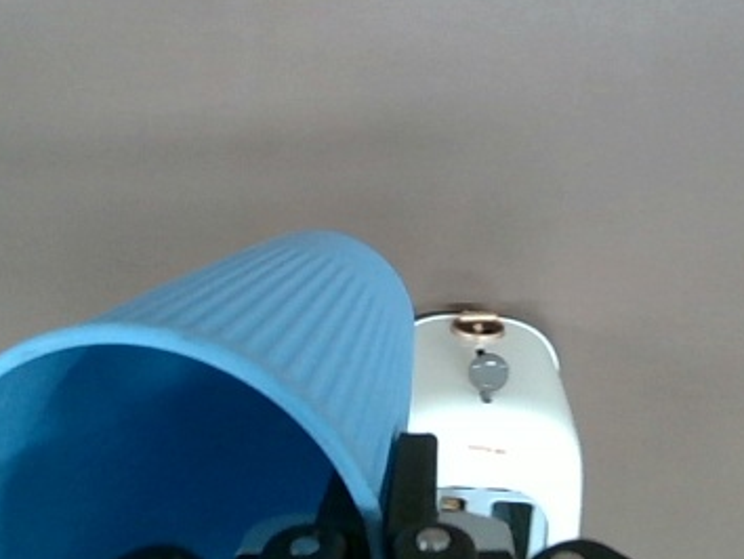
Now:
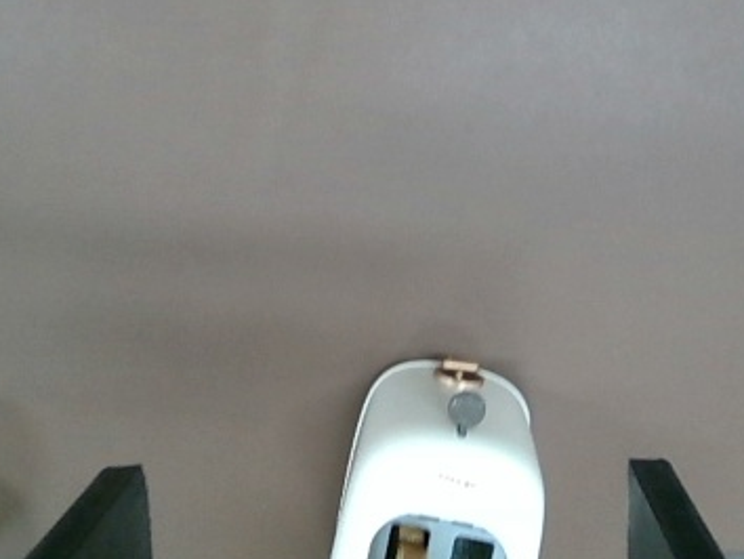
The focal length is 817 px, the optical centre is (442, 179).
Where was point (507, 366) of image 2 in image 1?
[528, 308]
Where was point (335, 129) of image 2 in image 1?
[313, 80]
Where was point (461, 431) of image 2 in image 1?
[485, 397]
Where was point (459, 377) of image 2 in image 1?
[478, 330]
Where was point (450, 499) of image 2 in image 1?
[483, 467]
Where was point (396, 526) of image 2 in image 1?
hidden
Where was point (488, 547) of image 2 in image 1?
[527, 507]
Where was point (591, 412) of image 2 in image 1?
[620, 344]
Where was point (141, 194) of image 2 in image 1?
[117, 175]
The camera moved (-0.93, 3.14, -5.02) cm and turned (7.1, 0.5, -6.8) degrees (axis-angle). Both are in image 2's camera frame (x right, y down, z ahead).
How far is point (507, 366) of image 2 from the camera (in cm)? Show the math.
In image 1: (528, 308)
Lens distortion: small
Corrected for the turn = (528, 308) rotated by (-7.1, -0.5, 6.8) degrees = (501, 423)
Shift in y = 423 - 366 = 57 px
Pixels from centre = 423 - 179 = 244 px
Depth = (focal length * move down - pixels from centre * move ahead) / shift = (817 * 3.14 - 244 * (-5.02)) / 57 = (2565.38 - (-1224.88)) / 57 = 3790.26 / 57 = 66.5 cm
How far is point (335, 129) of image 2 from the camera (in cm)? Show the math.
In image 1: (313, 80)
Lens distortion: small
Corrected for the turn = (313, 80) rotated by (-7.1, -0.5, 6.8) degrees = (313, 167)
Shift in y = 167 - 129 = 38 px
Pixels from centre = 167 - 179 = -12 px
Depth = (focal length * move down - pixels from centre * move ahead) / shift = (817 * 3.14 - (-12) * (-5.02)) / 38 = (2565.38 - 60.24) / 38 = 2505.14 / 38 = 65.9 cm
